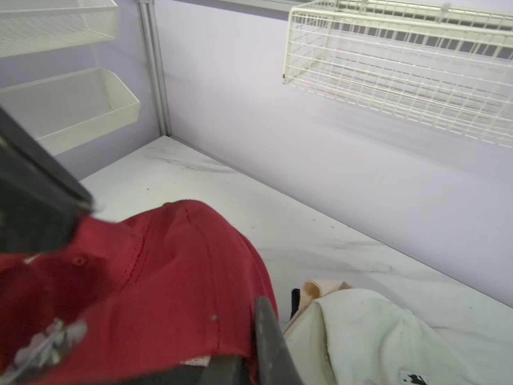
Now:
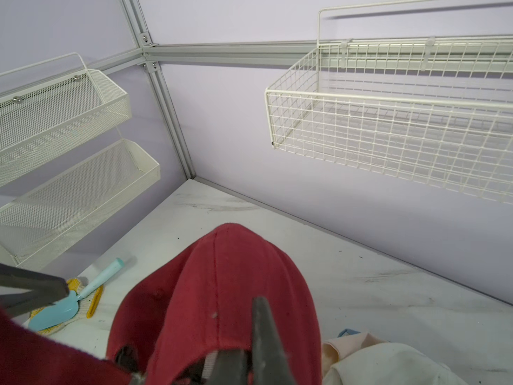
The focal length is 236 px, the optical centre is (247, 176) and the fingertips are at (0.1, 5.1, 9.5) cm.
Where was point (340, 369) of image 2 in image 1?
[322, 303]
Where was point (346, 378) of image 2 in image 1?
[327, 312]
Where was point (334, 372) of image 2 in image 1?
[317, 305]
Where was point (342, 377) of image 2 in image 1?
[323, 310]
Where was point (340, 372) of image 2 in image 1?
[322, 306]
